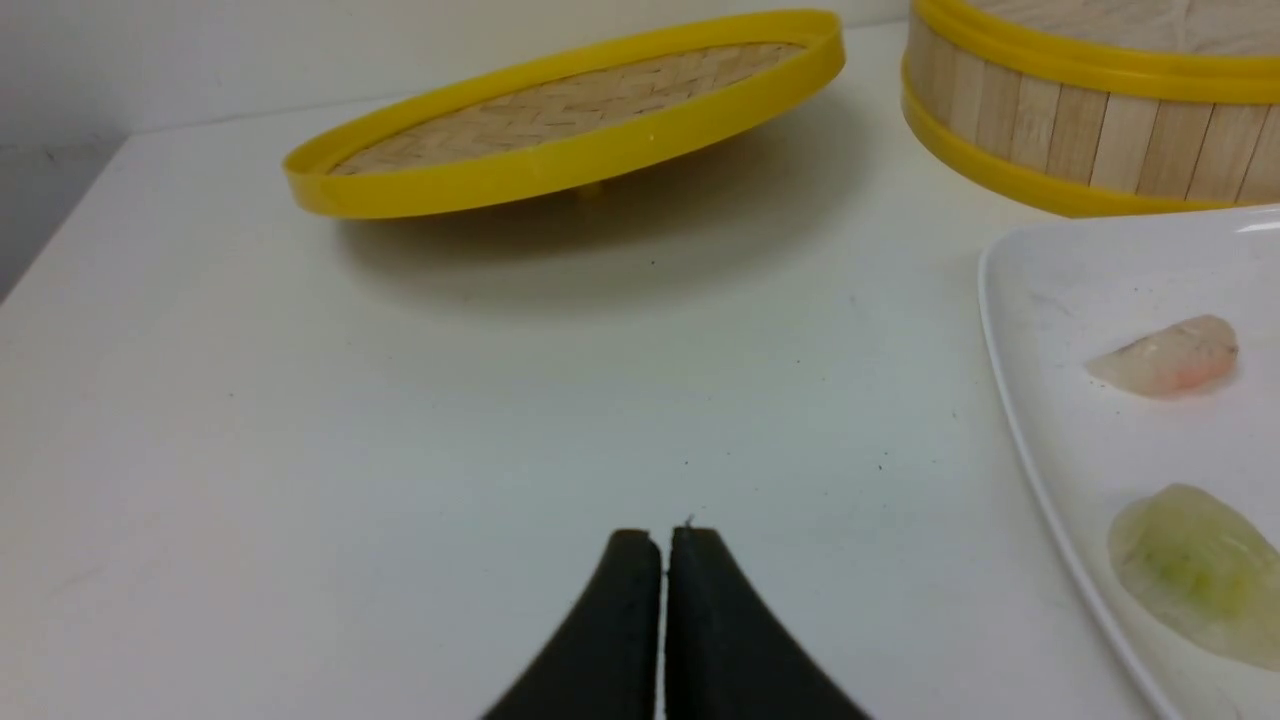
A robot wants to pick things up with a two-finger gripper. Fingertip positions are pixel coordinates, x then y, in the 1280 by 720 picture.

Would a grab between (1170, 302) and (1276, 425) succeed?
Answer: Yes

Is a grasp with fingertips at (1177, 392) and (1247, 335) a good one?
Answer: No

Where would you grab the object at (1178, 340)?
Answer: [[1146, 314], [1234, 418]]

